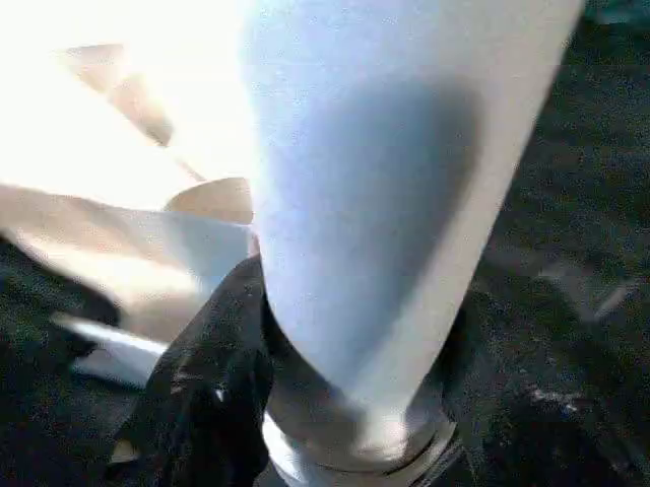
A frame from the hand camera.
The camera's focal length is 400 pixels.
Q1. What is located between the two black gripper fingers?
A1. A pale, smooth, tapering object

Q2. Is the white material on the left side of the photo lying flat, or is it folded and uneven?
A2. Folded and uneven

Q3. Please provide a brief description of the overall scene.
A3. A pale, smooth object that narrows toward the bottom dominates the view, with dark gripper fingers on either side of it. Bright, overexposed white material with folds and edges appears on the left, while the right side is dark. The image is blurry and strongly lit from the upper left.

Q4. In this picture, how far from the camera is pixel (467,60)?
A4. 4.5 centimeters

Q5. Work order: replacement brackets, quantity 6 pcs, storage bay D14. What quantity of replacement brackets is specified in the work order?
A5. 6 pcs

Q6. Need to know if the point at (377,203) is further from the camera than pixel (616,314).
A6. nope

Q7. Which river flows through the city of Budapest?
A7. The Danube

